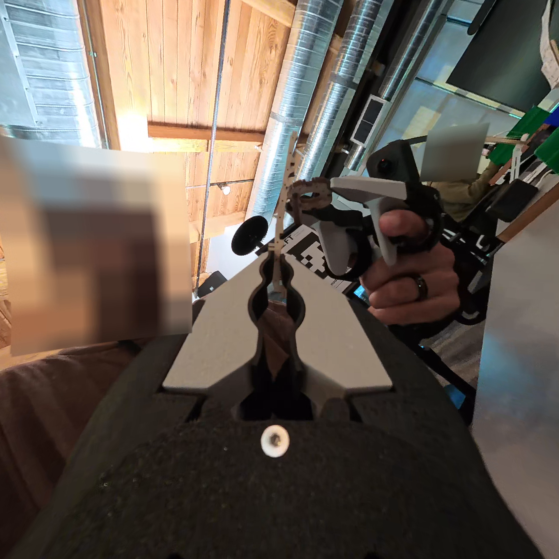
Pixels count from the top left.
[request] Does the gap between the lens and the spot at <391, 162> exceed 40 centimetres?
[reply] Nope.
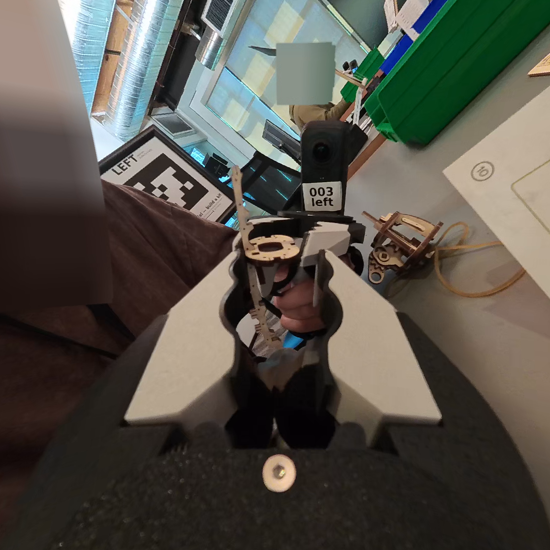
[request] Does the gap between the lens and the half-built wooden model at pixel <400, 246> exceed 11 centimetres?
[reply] Yep.
